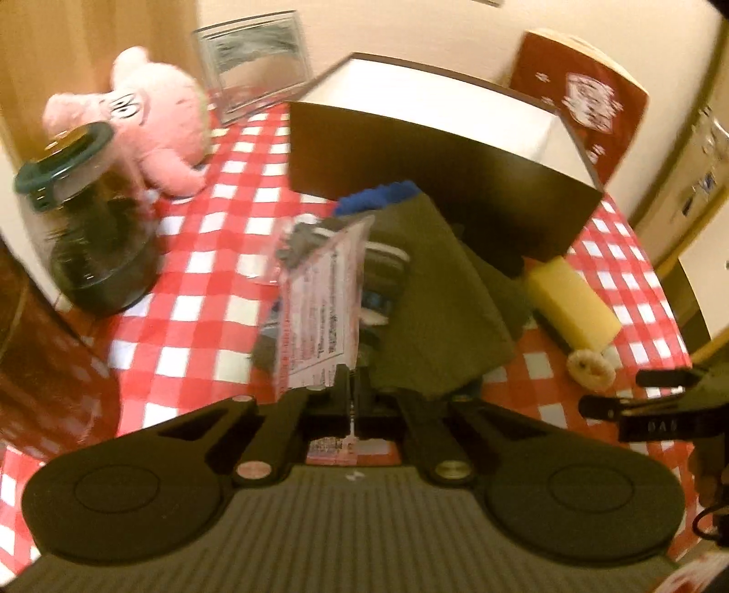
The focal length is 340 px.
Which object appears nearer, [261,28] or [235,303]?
[235,303]

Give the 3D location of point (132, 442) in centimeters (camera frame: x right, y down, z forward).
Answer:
(-5.1, 3.5, 6.1)

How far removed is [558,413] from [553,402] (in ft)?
0.04

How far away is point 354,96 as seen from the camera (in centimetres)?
50.0

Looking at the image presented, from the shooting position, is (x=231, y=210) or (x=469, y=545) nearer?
(x=469, y=545)

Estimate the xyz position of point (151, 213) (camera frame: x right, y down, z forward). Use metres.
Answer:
(-0.194, -0.073, 0.278)

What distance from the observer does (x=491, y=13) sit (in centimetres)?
46.1

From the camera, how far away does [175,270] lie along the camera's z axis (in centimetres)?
31.0

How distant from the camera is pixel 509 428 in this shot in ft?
0.25

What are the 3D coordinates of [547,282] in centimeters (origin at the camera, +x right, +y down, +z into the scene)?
(19.3, -0.8, 30.0)

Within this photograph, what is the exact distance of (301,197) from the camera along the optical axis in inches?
15.27

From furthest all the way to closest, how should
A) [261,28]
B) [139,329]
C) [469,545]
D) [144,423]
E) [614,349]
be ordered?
1. [261,28]
2. [614,349]
3. [139,329]
4. [144,423]
5. [469,545]

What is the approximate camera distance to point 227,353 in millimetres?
264

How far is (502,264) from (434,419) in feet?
0.86

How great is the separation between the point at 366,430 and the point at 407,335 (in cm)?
16.7

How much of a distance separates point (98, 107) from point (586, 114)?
653 millimetres

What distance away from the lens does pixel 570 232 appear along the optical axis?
31.3cm

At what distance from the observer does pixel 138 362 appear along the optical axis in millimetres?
247

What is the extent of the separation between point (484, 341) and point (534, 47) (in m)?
0.46

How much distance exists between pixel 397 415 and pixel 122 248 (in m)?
0.26

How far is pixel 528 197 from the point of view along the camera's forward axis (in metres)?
0.30

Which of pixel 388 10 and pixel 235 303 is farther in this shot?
pixel 388 10

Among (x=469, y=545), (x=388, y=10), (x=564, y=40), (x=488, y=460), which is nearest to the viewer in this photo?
(x=469, y=545)
